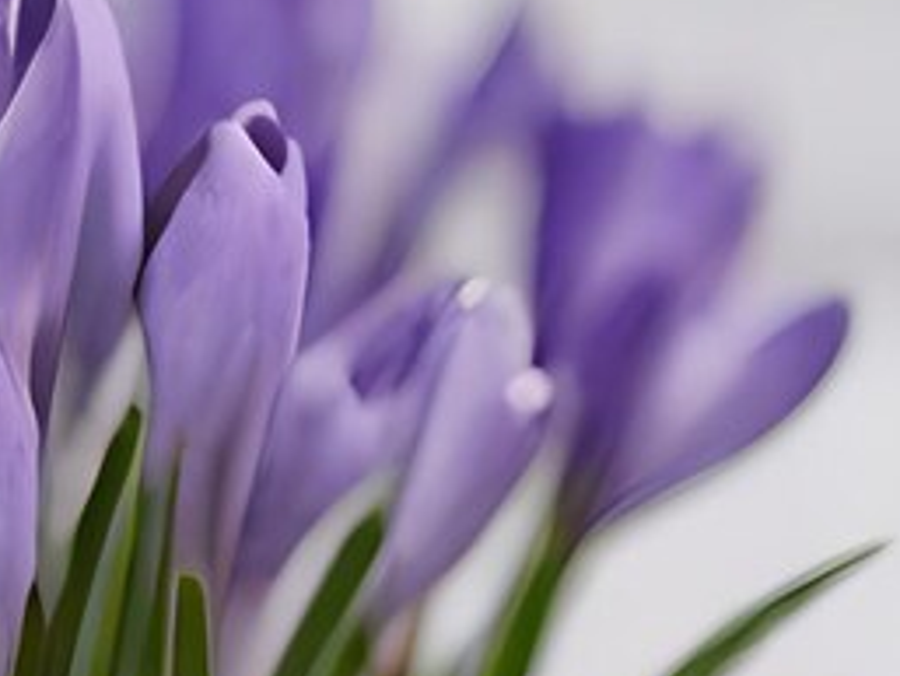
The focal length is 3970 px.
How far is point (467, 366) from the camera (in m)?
0.301
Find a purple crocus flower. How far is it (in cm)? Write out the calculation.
Position in the image: (222, 327)
Opposite edges: (215, 604), (246, 106)
Size in pixels = √((246 - 215)² + (604 - 106)²) = 499 px
Actual size ≈ 3.7 cm
Depth = focal length × actual size / size in pixels = 3970 × 3.7 / 499 = 29.4 cm
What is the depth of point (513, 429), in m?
0.304
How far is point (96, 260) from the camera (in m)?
0.304
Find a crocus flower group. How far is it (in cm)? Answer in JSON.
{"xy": [22, 197], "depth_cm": 29.1}
